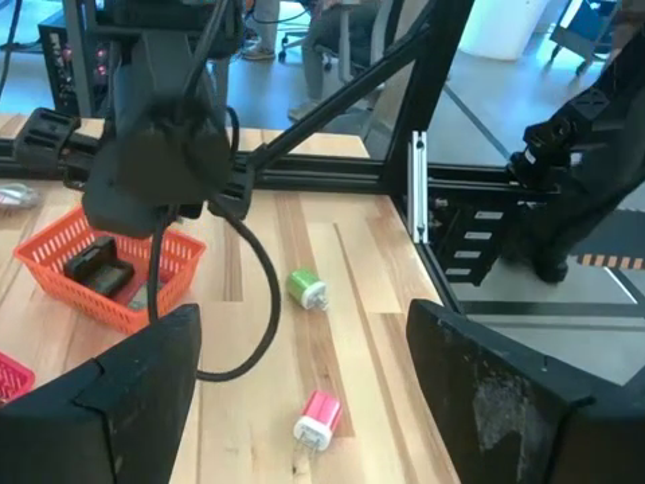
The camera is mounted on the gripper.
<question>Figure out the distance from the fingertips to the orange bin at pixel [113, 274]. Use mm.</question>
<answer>Around 393 mm</answer>
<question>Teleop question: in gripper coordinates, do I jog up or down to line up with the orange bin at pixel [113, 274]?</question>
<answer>Down</answer>
